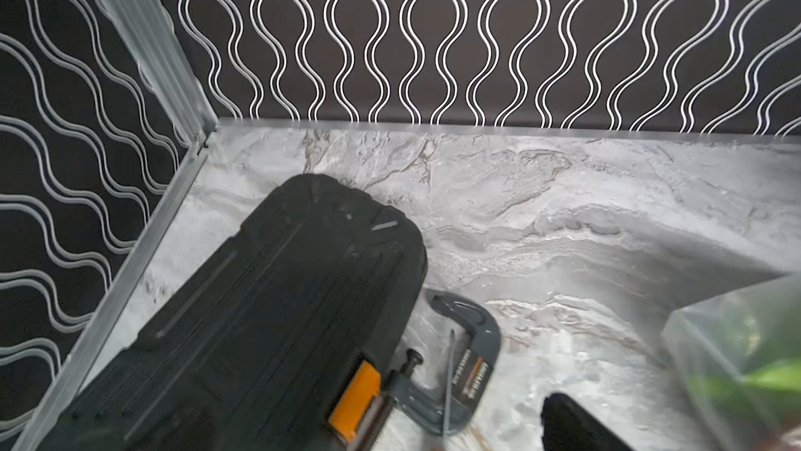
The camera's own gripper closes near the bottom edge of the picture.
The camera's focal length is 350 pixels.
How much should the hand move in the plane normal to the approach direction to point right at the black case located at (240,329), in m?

0.09 m to the left; 0.07 m down

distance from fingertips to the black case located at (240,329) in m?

0.15 m

